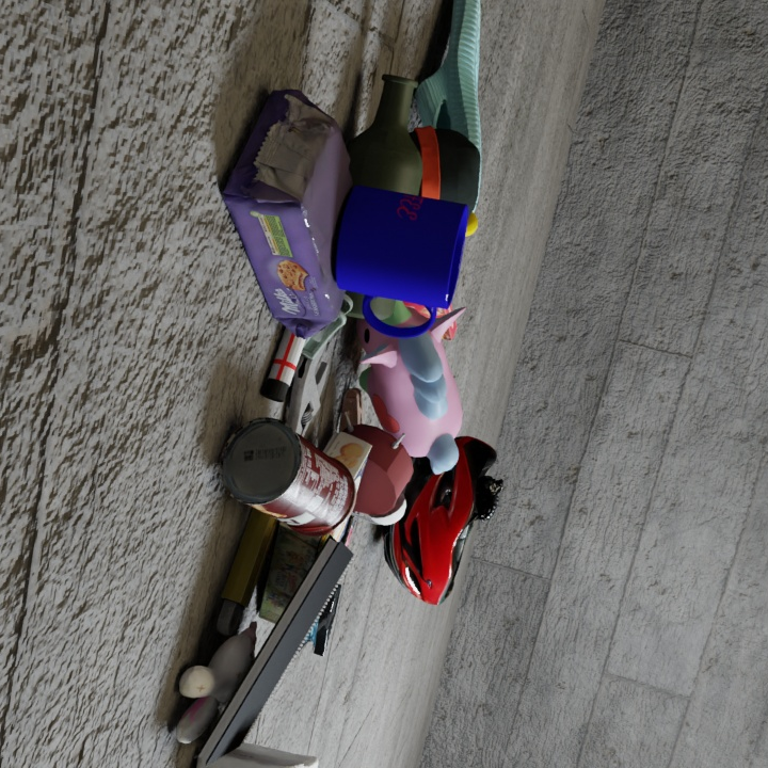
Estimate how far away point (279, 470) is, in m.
0.76
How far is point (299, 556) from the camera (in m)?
0.95
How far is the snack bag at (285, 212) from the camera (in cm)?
72.4
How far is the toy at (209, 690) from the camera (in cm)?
84.6
